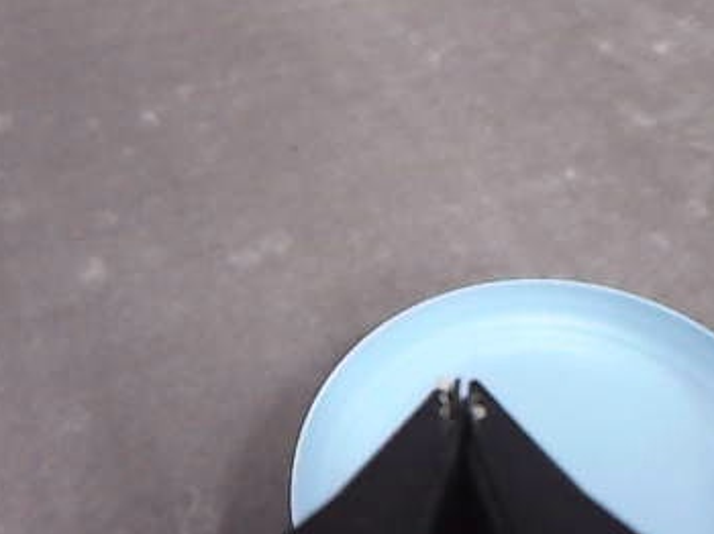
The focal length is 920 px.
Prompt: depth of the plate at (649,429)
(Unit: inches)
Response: 15.2 inches.

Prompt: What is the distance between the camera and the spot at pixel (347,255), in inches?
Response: 18.6 inches.

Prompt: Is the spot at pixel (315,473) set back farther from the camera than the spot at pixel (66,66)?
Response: Nope.

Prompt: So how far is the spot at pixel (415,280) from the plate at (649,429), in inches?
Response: 5.3 inches.

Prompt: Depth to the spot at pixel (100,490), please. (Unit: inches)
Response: 14.9 inches.

